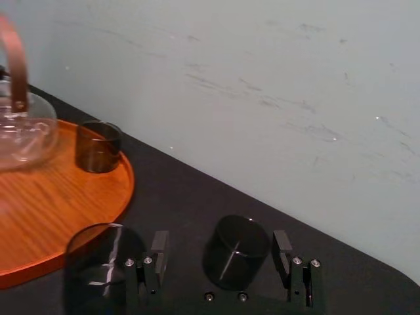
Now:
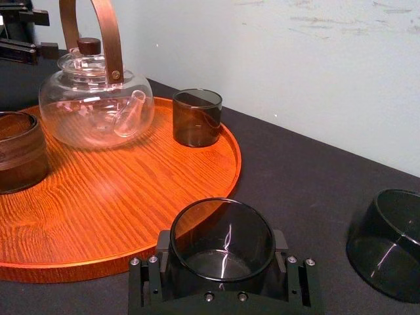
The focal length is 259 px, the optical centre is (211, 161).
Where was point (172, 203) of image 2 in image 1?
[66, 224]
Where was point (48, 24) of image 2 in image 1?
out of view
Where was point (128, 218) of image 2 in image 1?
[21, 238]
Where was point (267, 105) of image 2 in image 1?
[165, 139]
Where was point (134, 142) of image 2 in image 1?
[34, 165]
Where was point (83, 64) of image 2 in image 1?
out of view
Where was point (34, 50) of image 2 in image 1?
out of view
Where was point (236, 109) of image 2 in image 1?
[139, 138]
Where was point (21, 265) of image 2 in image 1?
out of view
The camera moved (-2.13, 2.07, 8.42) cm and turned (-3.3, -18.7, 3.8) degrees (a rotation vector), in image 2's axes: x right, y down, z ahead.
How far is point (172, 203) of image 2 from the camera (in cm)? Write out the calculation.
Match in image 1: (66, 224)
Lens distortion: small
Without the rotation = (66, 224) rotated by (3.3, 18.7, -3.8) degrees = (167, 208)
Disparity in x = 167 - 172 = -5 px, too small to triangulate
Depth ~ 26.4 cm
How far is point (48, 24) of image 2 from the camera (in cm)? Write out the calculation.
Match in image 1: out of view, so can't triangulate
Depth ~ 37.5 cm
